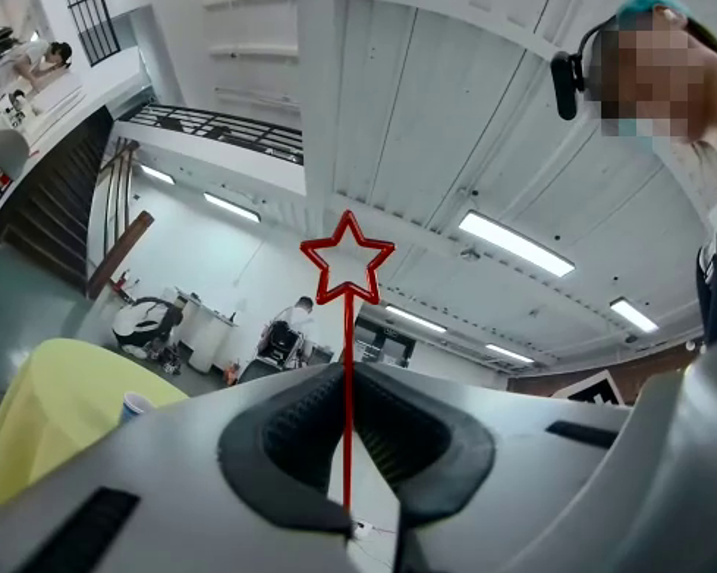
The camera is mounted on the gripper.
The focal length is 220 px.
Question: Can you tell how far the outlined star near (x=348, y=267) is from the camera? Answer in a sentence.
Answer: From the viewpoint of this photo, the outlined star near (x=348, y=267) is 3.46 metres away.

Question: how far away is the spot at pixel (x=392, y=355) from the camera in this shot
Answer in a sentence.
Answer: The picture puts the spot at pixel (x=392, y=355) at a depth of 5.53 metres.

Question: Work out how far the spot at pixel (x=512, y=305) is from the camera's viewpoint. Answer in a sentence.
Answer: The camera's distance to the spot at pixel (x=512, y=305) comes out to 3.06 metres.

Question: Give me the direct distance from the spot at pixel (x=392, y=355) to the outlined star near (x=348, y=267). Answer in a sentence.
Answer: Going straight from the spot at pixel (x=392, y=355) to the outlined star near (x=348, y=267) covers 3.08 metres.

Question: How far does the spot at pixel (x=182, y=94) lie from the point of view of this shot? Answer in a sentence.
Answer: The depth of the spot at pixel (x=182, y=94) is 3.61 metres.

Question: What distance separates the spot at pixel (x=283, y=68) from the camera? Answer in a sentence.
Answer: Measured from the camera, the spot at pixel (x=283, y=68) is 3.62 metres away.

Question: Estimate the distance from the camera to the spot at pixel (x=503, y=280). Answer in a sentence.
Answer: Measured from the camera, the spot at pixel (x=503, y=280) is 2.60 metres away.

